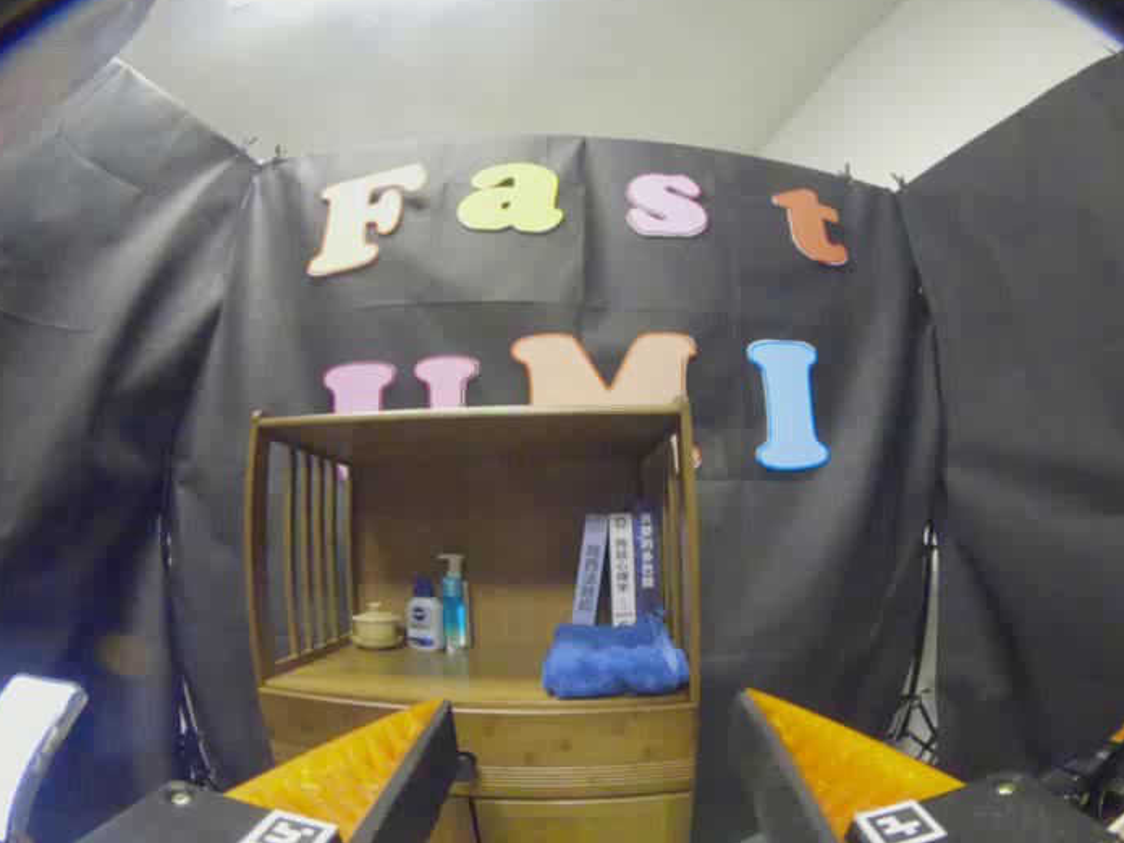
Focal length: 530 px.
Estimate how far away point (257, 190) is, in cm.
87.8
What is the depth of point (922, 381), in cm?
107.6
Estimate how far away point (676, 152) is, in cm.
107.3
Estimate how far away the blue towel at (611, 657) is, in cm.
63.1
